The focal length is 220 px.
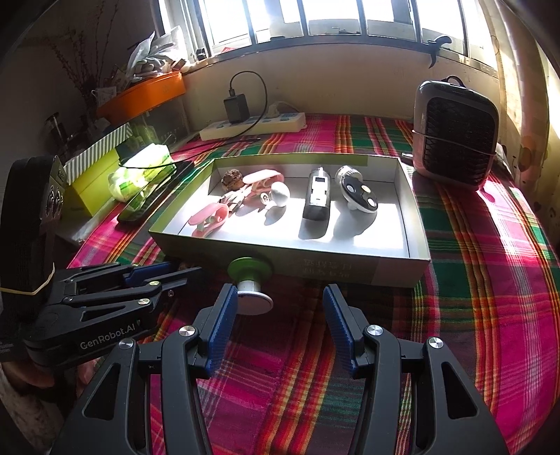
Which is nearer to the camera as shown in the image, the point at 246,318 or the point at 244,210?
the point at 246,318

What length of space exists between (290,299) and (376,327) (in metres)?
0.086

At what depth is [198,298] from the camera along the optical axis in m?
0.169

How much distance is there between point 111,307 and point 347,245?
0.179m

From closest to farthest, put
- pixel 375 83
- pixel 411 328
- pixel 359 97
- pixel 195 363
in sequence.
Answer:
1. pixel 195 363
2. pixel 411 328
3. pixel 375 83
4. pixel 359 97

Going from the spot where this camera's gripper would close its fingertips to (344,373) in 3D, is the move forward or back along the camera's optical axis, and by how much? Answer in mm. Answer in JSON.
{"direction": "back", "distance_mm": 18}

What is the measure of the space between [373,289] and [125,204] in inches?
16.42

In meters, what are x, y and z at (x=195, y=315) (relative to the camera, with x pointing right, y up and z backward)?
(-0.068, -0.066, -0.158)

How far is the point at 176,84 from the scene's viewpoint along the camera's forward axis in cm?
43.8

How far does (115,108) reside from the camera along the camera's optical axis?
14.54 inches

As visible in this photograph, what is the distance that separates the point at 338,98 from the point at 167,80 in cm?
44.5

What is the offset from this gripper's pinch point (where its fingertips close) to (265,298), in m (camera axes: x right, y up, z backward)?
(-0.009, -0.005, -0.007)

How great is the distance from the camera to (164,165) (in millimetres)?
350

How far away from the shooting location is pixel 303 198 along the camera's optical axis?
0.770 feet

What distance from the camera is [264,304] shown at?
0.458 feet

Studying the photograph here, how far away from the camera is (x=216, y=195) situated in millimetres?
273

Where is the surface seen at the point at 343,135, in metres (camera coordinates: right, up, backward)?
(0.123, 0.187, -0.364)

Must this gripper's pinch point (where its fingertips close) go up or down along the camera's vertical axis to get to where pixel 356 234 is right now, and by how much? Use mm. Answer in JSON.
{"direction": "up", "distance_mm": 37}

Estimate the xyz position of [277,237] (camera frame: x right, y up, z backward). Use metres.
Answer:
(-0.001, -0.003, -0.201)

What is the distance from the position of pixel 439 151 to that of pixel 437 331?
20.5 centimetres

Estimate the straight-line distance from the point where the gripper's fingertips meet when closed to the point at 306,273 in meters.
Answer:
0.036

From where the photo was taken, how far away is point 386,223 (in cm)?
18.9

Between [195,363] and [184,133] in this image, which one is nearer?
[195,363]

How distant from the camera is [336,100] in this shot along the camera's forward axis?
0.449 metres

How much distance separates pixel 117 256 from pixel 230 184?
183 mm

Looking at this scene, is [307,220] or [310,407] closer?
[310,407]

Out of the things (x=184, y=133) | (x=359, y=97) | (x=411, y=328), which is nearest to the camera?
(x=411, y=328)
